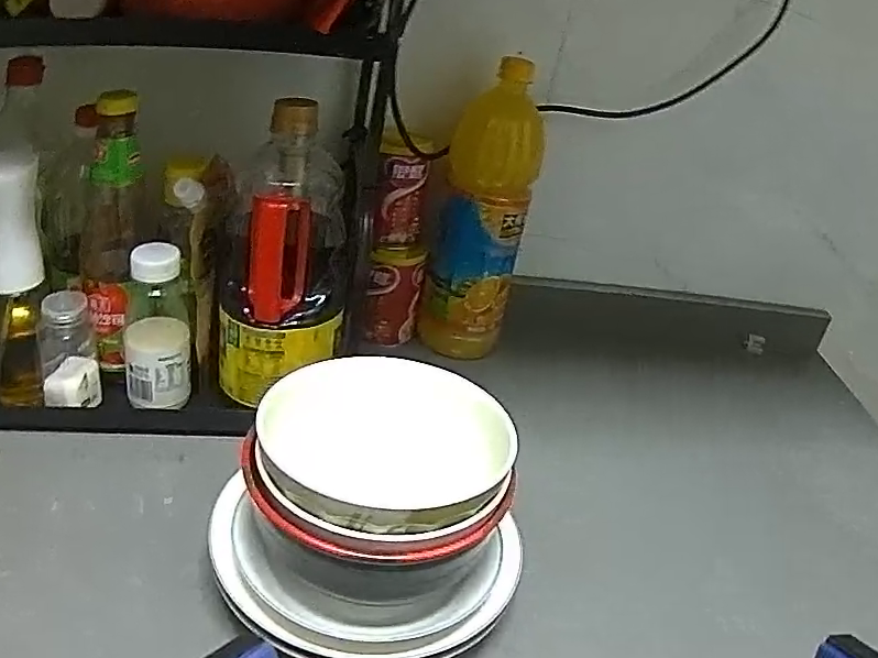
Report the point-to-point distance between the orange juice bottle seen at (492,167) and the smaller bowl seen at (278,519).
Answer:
36.3 centimetres
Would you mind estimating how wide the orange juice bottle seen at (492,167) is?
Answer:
6.8 centimetres
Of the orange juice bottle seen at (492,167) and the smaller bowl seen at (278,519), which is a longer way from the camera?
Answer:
The orange juice bottle
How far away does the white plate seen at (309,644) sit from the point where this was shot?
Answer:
43.6 centimetres
